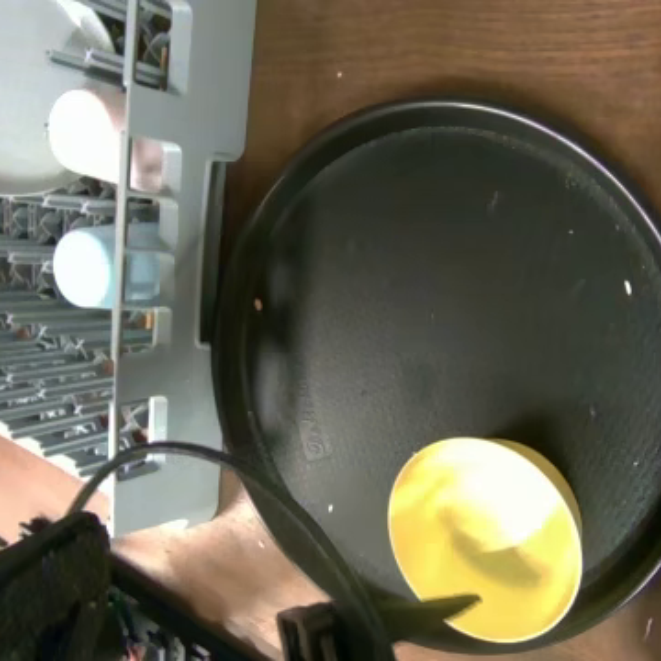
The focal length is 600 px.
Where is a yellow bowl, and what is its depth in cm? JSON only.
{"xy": [481, 513], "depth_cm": 38.3}
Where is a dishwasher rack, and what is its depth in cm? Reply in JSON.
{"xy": [50, 368], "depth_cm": 61.5}
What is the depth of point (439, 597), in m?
0.38
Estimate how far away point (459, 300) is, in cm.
38.8
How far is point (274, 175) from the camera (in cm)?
46.6
